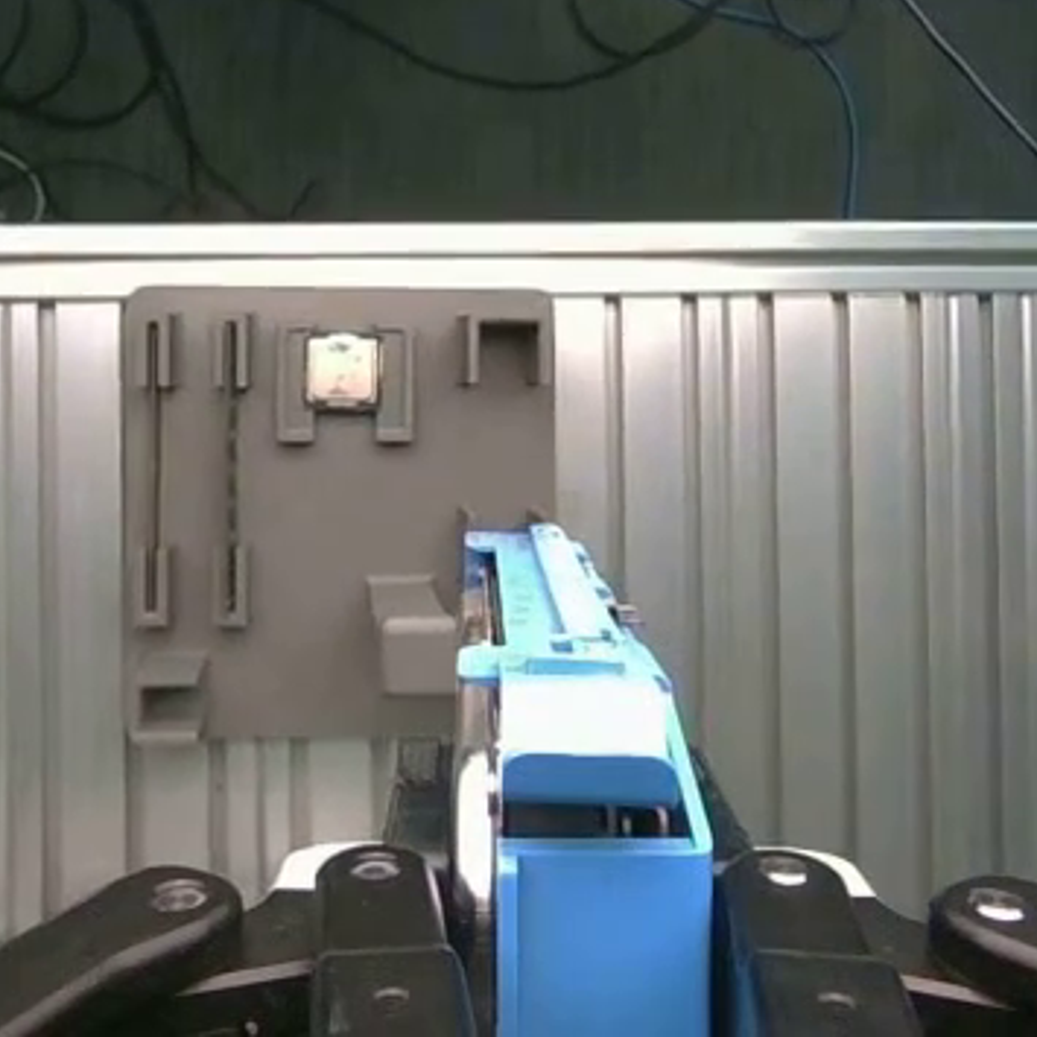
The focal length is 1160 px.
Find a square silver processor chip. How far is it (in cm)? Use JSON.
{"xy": [343, 363], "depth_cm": 55.0}
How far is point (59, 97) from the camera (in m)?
1.375
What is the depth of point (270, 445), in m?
0.556
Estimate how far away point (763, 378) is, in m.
0.588
